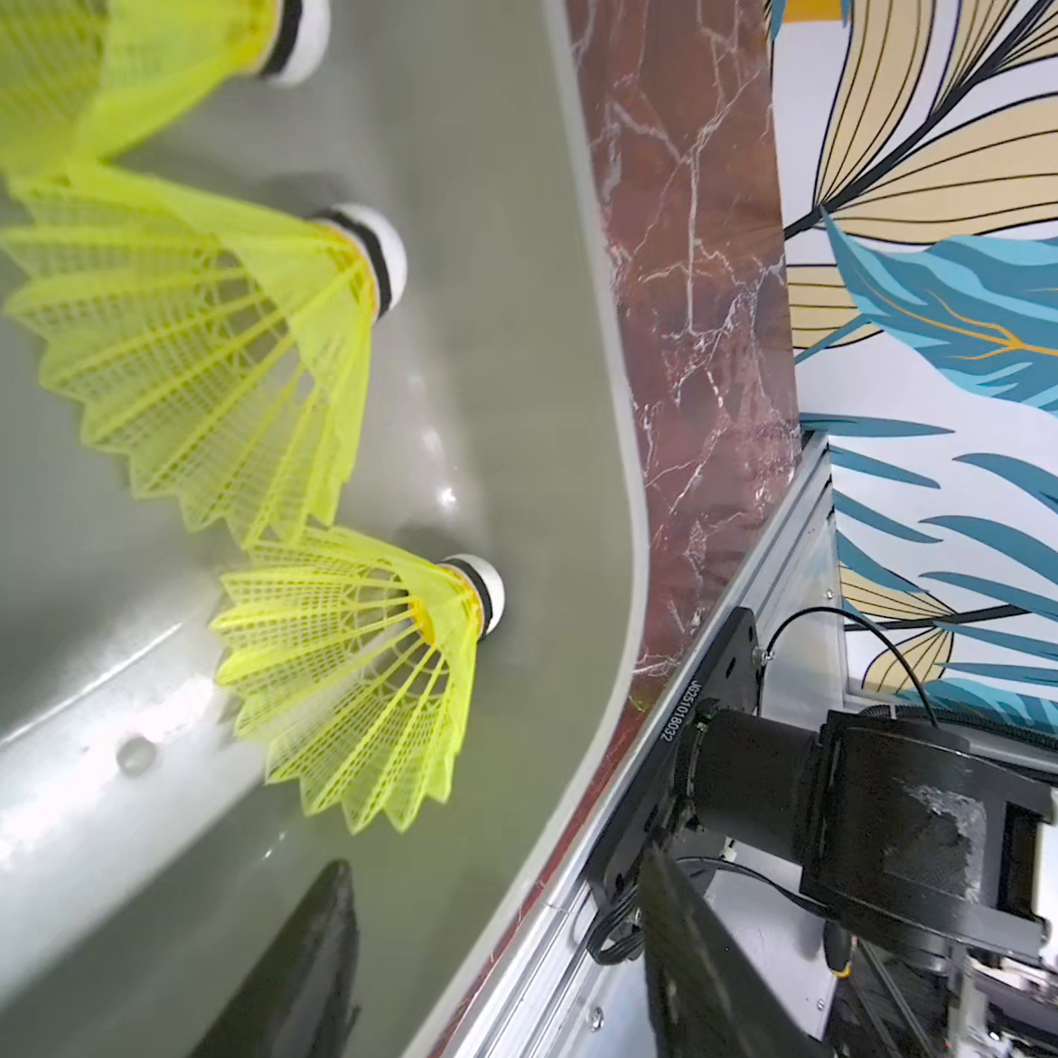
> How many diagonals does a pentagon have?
Five diagonals
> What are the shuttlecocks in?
The shuttlecocks are in a smooth grey tub.
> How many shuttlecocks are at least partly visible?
Three
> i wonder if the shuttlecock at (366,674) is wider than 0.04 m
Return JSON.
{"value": true}
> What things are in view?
Yellow shuttlecocks, a grey tub, a reddish-brown marbled surface, a leaf-patterned backdrop, a metal rail, and black robot parts with cables.
